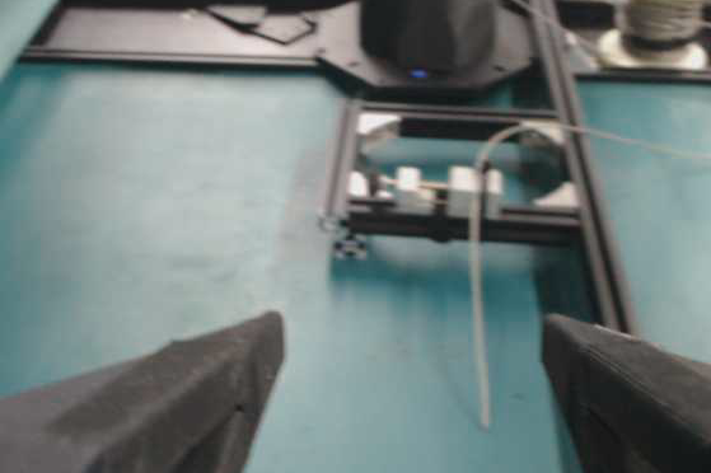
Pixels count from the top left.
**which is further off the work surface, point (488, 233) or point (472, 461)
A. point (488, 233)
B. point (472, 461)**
A

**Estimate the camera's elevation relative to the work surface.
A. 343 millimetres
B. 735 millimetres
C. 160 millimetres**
A

